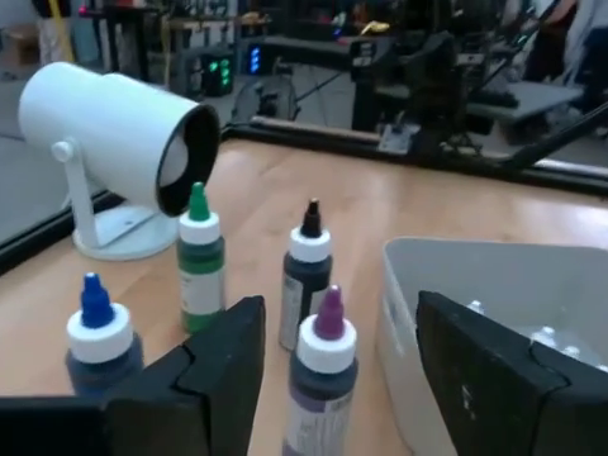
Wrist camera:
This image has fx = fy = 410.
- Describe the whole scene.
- Four small bottles with blue, green, black and purple tips stand on a light wooden tabletop, with a white lamp-like object behind them on the left and a white bin on the right. Two dark gripper fingers reach in from the bottom of the view. The background is a blurry room with dark equipment and a few small lights.
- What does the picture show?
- It shows a gripper's view of a wooden table holding four bottles with colored tips, a white lamp-like object and a white bin.
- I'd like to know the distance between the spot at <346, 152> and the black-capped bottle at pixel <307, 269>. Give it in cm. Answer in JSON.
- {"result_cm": 49.7}
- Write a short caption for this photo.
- A black gripper reaches toward small bottles with colored tips beside a white bin.
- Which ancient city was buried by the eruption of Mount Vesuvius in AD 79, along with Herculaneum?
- Pompeii
